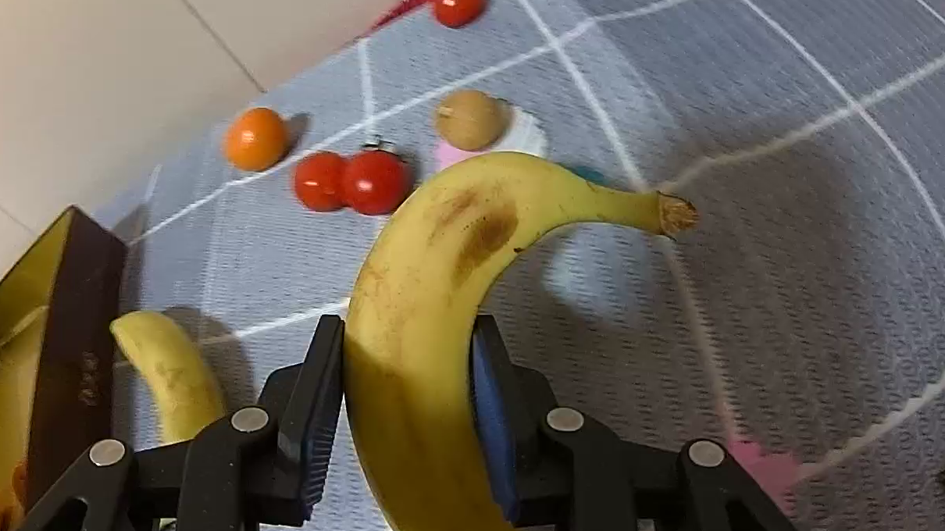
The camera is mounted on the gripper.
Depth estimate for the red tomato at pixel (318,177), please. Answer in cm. 21.7 cm
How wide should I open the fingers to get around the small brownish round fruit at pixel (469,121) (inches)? 1.1 in
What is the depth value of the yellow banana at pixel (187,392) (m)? 0.168 m
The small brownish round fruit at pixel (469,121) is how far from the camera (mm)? 193 mm
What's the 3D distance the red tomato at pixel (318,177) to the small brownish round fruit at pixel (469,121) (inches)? 2.9 in
